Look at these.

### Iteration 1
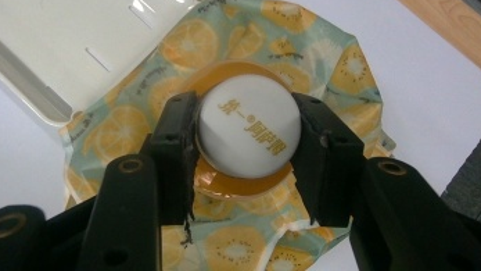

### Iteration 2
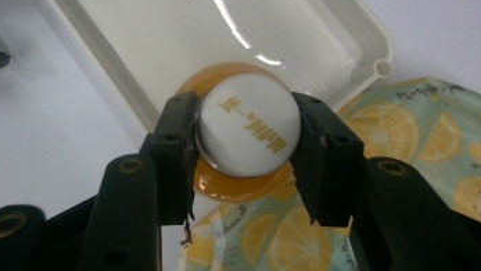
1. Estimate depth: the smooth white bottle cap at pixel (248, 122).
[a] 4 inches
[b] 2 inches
[a]
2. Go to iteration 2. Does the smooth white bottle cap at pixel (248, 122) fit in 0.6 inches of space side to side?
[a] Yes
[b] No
[b]
